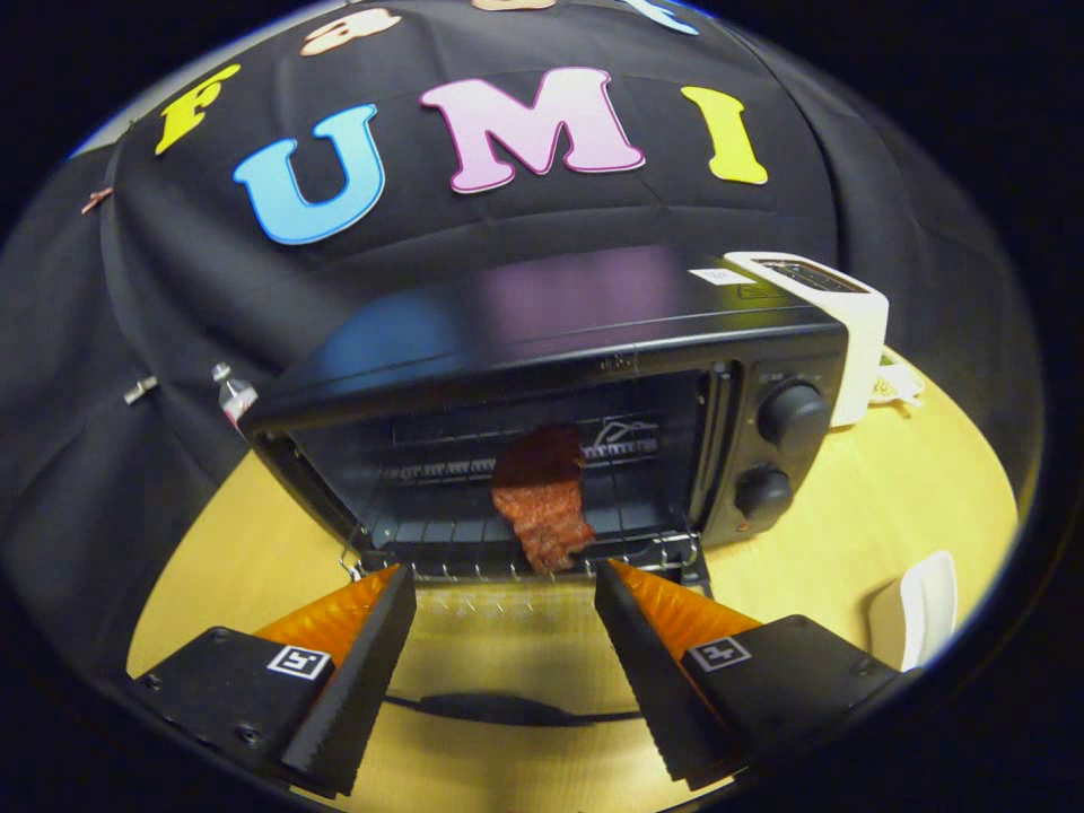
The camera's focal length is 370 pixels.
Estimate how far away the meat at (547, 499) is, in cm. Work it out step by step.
Actual size ≈ 5.1 cm
Endpoints: (495, 507), (582, 494)
Size in the image = √((582 − 495)² + (507 − 494)²) = 88 px
Depth = focal length × actual size / size in the image = 370 × 5.1 / 88 = 21.4 cm
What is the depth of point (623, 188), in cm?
48.5
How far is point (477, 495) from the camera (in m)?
0.295
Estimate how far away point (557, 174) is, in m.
0.479
